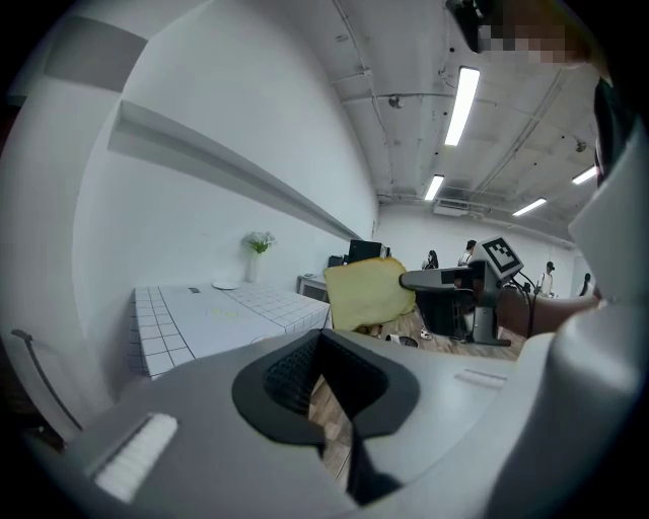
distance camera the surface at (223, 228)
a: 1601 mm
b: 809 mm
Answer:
b
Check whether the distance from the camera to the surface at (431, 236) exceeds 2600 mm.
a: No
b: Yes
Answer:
b
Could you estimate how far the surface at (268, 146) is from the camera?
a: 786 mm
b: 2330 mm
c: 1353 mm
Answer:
a
